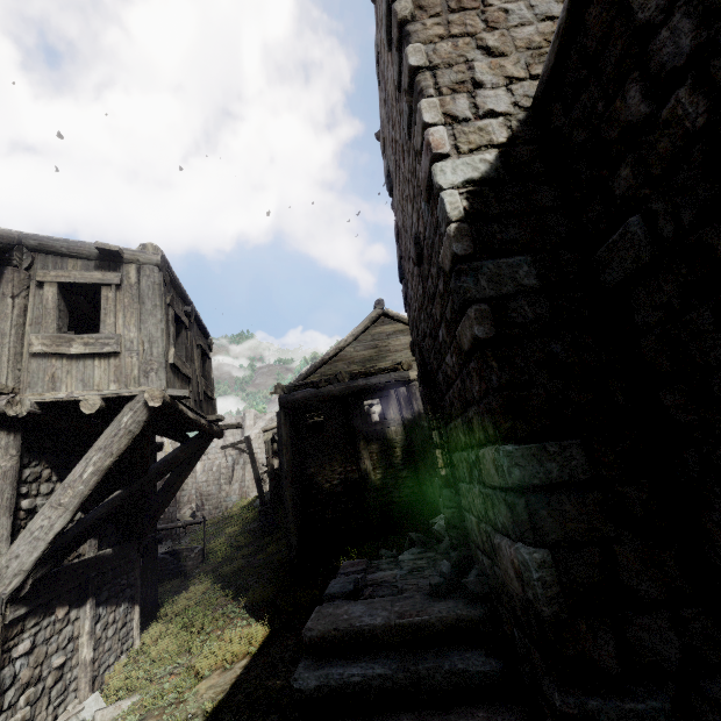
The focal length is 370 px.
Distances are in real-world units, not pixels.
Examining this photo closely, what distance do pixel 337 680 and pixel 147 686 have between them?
5495 mm

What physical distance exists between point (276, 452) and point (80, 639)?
18384 millimetres

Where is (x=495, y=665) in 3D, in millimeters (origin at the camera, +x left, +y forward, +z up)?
(-1418, 3937, -3188)

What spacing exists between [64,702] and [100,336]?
20.3 ft

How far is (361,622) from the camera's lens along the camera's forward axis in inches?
183

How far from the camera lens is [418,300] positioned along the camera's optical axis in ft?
23.2

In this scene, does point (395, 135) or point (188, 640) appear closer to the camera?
point (395, 135)

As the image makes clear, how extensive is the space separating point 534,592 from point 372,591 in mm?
3797

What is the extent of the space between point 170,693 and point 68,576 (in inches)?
107

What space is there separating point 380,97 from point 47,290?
7.53 meters

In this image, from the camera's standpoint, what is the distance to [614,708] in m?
2.48

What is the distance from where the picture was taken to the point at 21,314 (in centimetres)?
617

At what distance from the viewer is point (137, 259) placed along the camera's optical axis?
22.5 feet

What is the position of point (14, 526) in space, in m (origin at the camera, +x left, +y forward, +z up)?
(5.15, 5.50, -2.47)

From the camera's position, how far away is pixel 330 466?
1386cm

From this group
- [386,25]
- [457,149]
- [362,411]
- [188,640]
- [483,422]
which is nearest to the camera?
[483,422]

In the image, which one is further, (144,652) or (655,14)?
(144,652)

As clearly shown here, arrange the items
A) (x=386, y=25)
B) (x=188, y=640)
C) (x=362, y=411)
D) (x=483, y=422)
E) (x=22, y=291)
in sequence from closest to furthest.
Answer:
(x=483, y=422) < (x=386, y=25) < (x=22, y=291) < (x=188, y=640) < (x=362, y=411)

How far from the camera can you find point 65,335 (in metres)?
6.20

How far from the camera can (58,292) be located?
649cm

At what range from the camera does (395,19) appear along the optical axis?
4481mm

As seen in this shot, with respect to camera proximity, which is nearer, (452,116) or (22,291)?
(452,116)

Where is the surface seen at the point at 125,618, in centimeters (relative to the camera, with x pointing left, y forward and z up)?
(543, 858, -594)
